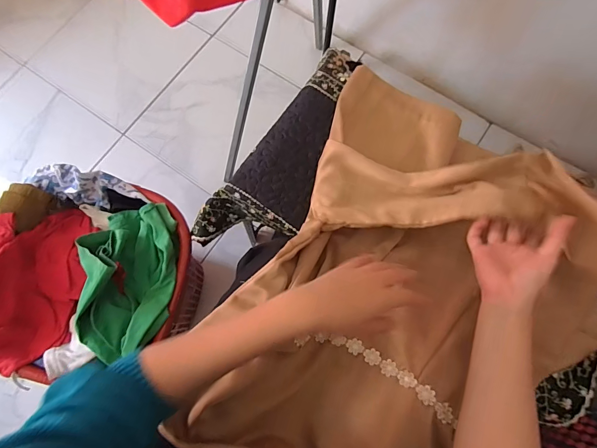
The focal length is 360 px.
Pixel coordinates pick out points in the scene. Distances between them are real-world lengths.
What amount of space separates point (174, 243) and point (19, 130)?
1053mm

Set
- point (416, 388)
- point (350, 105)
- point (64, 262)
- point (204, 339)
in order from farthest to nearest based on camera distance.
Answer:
point (64, 262) > point (350, 105) > point (416, 388) > point (204, 339)

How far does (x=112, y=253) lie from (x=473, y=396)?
0.613m

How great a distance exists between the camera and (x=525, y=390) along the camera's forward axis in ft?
1.275

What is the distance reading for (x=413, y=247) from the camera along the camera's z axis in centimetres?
59.0

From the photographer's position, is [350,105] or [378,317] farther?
[350,105]

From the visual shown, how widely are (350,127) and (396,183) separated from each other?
13.6cm

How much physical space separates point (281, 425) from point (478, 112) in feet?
4.008

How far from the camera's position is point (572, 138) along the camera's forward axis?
3.996 ft

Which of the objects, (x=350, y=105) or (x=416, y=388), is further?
(x=350, y=105)

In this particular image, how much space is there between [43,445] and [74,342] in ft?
1.595

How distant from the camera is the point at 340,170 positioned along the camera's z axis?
1.935 ft

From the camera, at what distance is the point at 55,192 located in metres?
0.716

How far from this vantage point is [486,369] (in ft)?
1.360

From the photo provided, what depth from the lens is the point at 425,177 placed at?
0.563 meters

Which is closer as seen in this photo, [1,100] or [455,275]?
[455,275]

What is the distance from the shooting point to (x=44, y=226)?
0.715 meters

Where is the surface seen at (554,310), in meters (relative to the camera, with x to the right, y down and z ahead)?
(0.373, 0.128, 0.562)

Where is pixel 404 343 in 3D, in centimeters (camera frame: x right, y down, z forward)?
(13.7, 15.8, 48.7)

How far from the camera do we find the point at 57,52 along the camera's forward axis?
4.227 feet

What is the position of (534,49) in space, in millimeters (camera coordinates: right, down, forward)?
(674, -500, 1100)

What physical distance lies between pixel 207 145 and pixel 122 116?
412mm

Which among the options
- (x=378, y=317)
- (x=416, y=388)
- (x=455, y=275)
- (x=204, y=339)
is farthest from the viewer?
(x=455, y=275)
